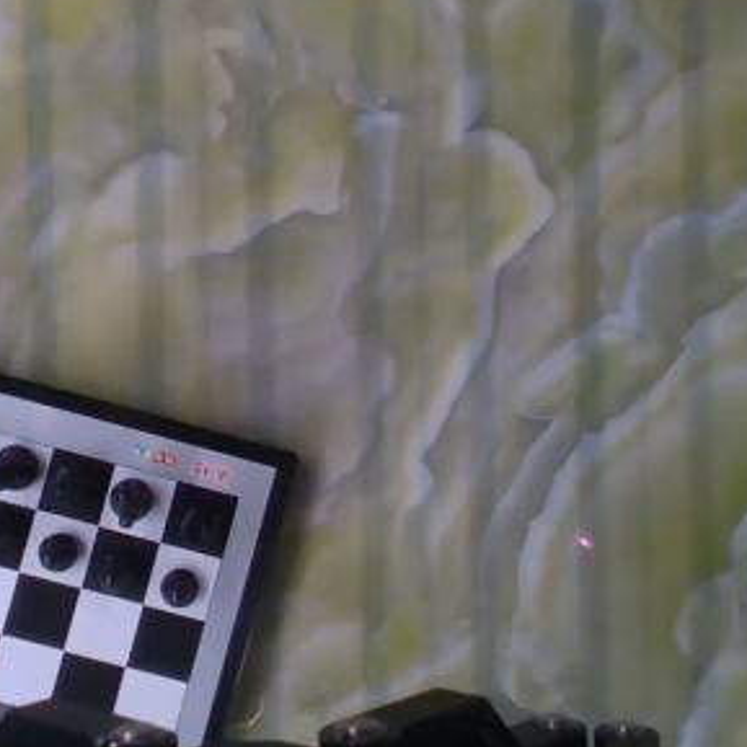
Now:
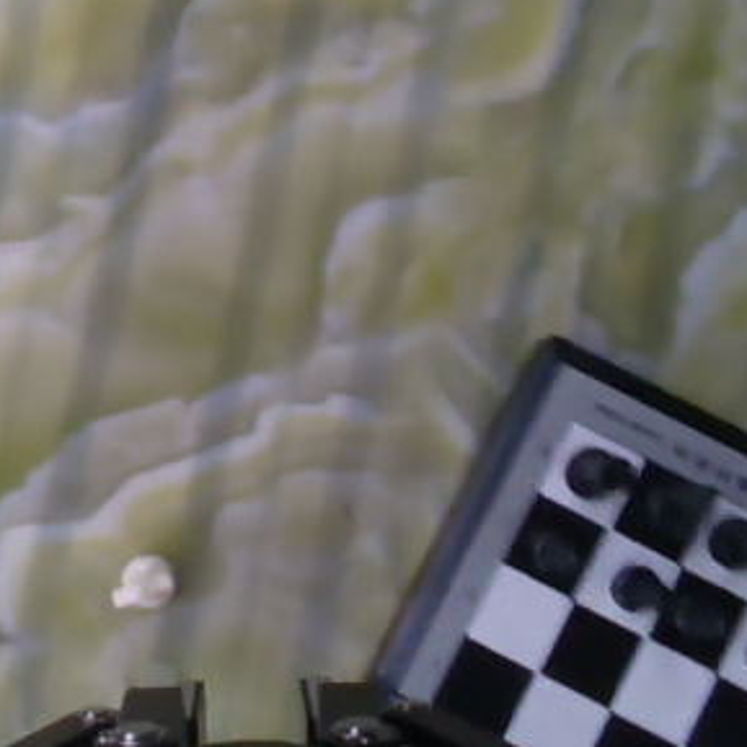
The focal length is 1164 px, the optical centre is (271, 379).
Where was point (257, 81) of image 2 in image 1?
out of view
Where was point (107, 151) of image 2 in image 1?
out of view
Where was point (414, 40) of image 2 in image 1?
out of view
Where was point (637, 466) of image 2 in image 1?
out of view
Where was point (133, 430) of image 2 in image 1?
out of view
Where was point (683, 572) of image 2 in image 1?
out of view
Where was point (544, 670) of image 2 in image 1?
out of view
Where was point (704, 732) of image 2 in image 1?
out of view
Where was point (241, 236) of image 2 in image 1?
out of view
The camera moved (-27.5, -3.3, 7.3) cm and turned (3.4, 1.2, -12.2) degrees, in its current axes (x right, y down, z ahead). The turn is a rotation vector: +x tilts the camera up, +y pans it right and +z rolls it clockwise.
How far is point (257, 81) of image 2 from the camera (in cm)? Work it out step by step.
Match in image 1: out of view, so can't triangulate
Depth by eye ~ 34.5 cm
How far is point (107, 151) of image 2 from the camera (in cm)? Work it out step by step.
Match in image 1: out of view, so can't triangulate
Depth by eye ~ 34.3 cm
